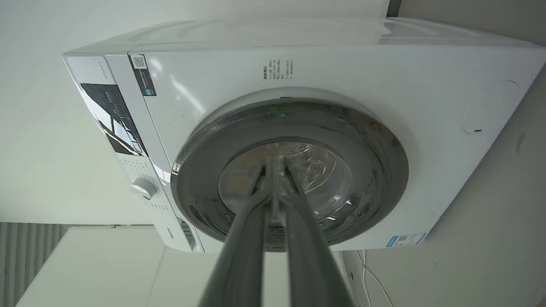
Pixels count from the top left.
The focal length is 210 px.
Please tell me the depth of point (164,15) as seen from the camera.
approx. 859 millimetres
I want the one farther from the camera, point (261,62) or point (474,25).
point (474,25)
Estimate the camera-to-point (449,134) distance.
approx. 435 millimetres
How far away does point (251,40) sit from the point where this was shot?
approx. 350 millimetres
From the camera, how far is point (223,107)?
approx. 361 millimetres
